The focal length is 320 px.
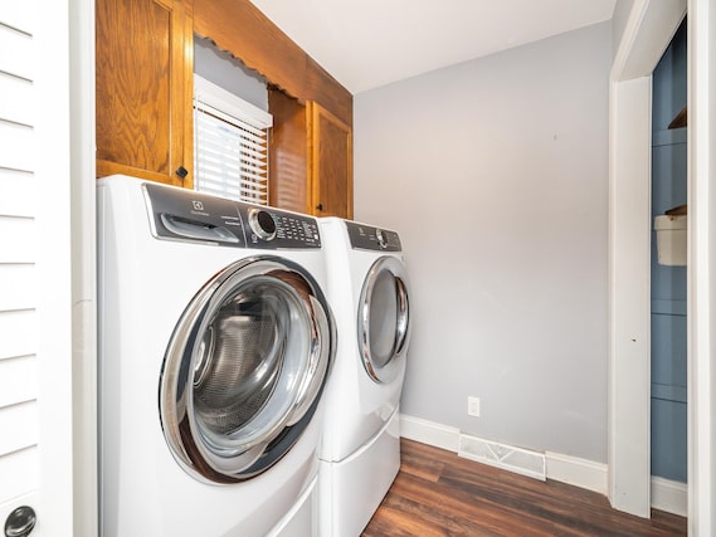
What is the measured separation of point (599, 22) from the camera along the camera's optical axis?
1609 mm

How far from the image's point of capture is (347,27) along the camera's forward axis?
164cm

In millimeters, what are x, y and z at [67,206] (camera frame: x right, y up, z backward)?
(-430, 91, -474)

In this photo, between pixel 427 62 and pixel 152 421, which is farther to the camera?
pixel 427 62

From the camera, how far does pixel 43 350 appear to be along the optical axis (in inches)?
17.9

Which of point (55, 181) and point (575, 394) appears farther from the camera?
point (575, 394)

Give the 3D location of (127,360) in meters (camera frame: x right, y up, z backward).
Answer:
(-0.44, -0.18, -0.62)

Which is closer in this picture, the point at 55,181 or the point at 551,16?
the point at 55,181

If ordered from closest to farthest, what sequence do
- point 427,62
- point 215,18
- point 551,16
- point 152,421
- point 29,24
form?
point 29,24, point 152,421, point 215,18, point 551,16, point 427,62

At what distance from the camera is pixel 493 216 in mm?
1858

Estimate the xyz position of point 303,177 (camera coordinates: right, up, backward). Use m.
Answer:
(-0.32, 0.54, -1.91)

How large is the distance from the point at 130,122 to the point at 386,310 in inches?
49.2

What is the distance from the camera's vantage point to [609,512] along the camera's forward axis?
148cm

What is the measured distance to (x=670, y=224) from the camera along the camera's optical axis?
4.83 ft

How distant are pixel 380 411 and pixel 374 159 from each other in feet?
5.30

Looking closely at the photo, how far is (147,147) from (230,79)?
875 mm

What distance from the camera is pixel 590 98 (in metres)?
1.64

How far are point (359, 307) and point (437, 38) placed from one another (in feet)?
5.02

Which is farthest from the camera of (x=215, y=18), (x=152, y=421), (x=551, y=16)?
(x=551, y=16)

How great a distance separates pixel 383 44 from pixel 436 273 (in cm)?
134

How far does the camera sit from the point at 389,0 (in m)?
1.48

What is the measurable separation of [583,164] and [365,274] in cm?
130

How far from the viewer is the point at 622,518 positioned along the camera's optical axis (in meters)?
1.45
